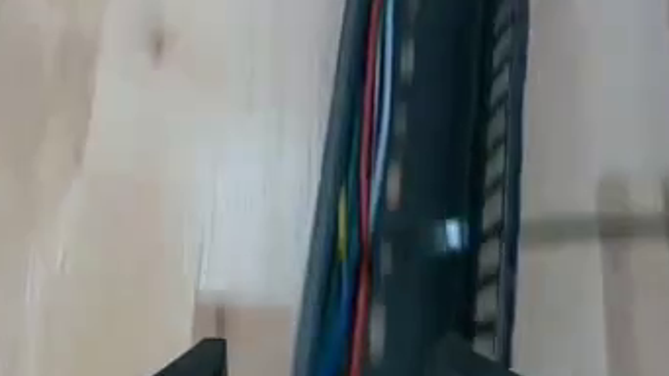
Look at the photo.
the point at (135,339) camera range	19 cm.
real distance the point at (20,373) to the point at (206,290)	6 cm.
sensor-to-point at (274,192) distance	22 cm.
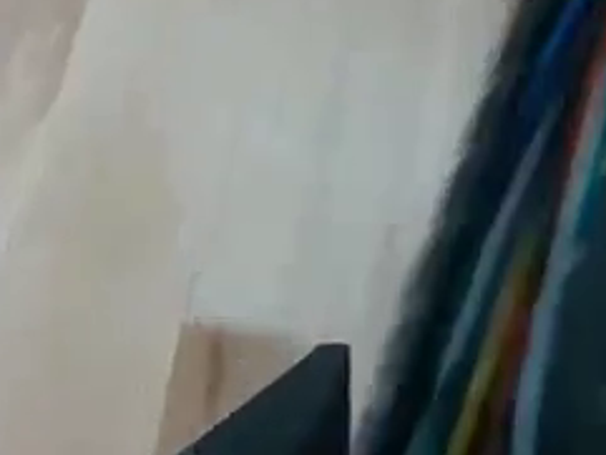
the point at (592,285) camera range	17 cm.
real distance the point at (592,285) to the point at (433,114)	5 cm.
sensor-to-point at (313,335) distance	18 cm.
